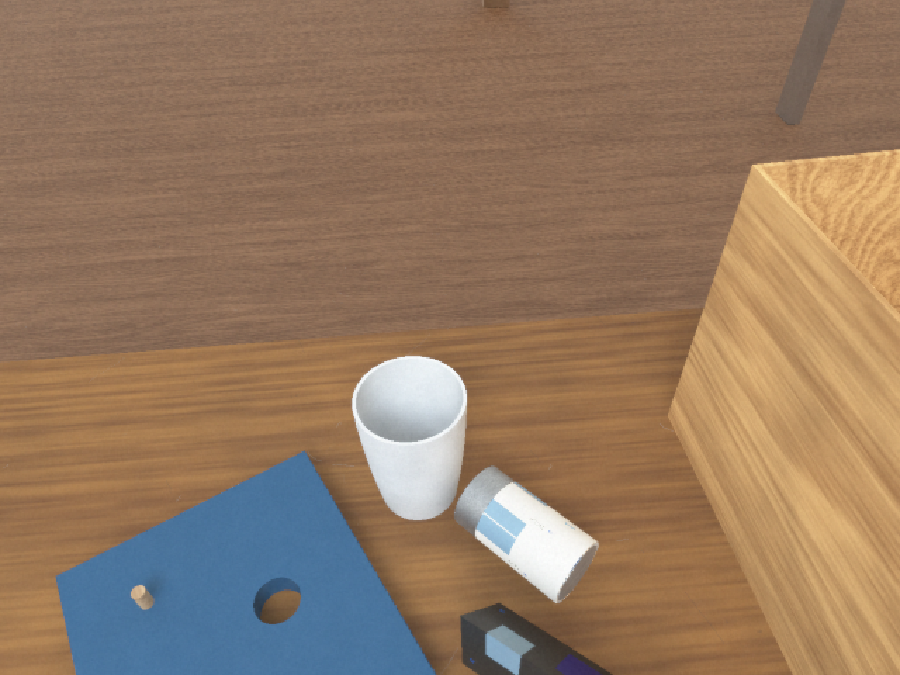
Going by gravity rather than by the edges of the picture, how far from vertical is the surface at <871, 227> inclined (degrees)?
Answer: 0 degrees
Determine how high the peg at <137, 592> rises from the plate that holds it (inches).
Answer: 0.4 inches
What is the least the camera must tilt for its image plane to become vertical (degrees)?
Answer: 45 degrees
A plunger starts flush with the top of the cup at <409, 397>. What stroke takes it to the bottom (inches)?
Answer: 2.7 inches
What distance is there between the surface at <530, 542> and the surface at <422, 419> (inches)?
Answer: 3.4 inches
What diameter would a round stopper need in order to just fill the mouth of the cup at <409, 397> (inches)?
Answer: 1.9 inches
